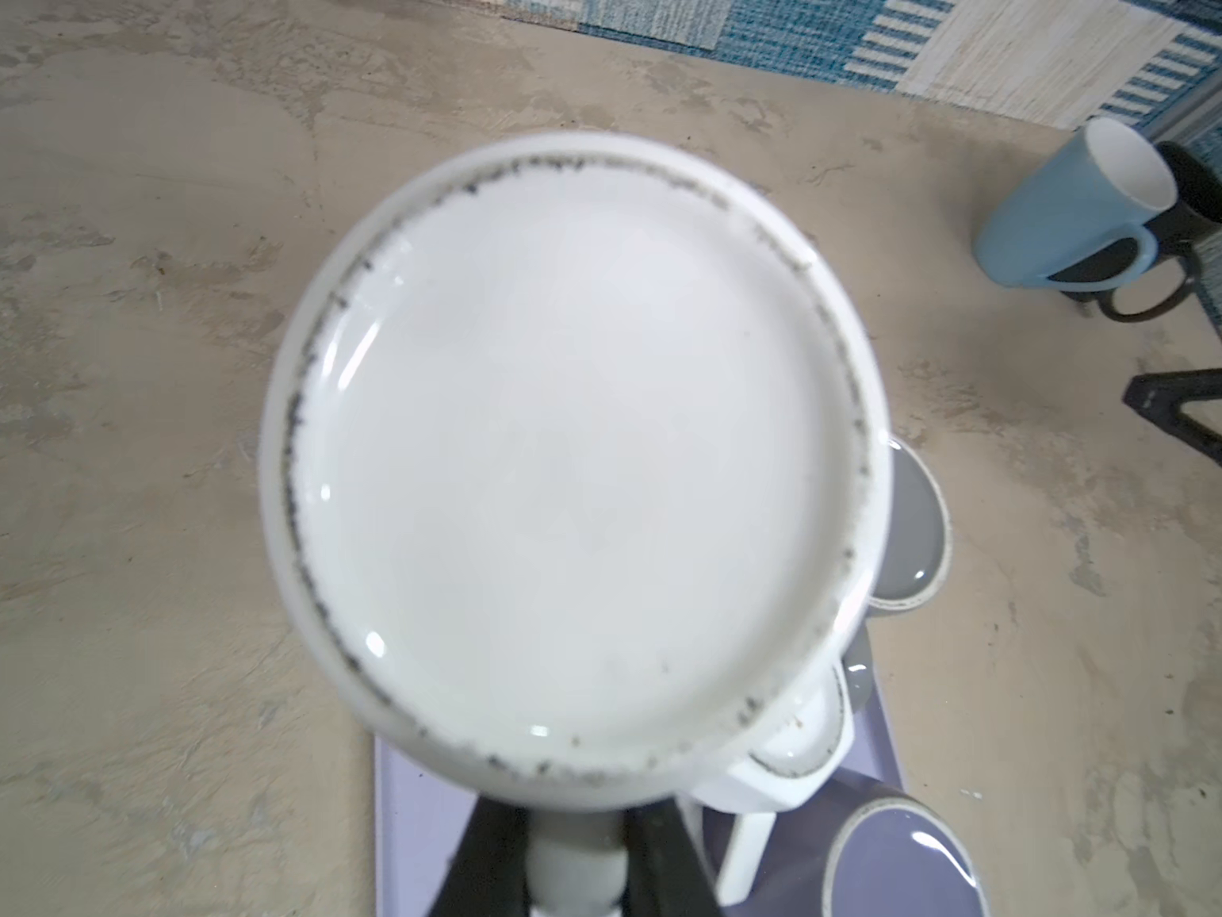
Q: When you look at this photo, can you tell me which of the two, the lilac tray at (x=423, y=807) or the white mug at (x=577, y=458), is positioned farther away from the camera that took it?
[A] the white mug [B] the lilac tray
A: [B]
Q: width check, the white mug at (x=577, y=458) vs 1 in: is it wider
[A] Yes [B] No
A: [A]
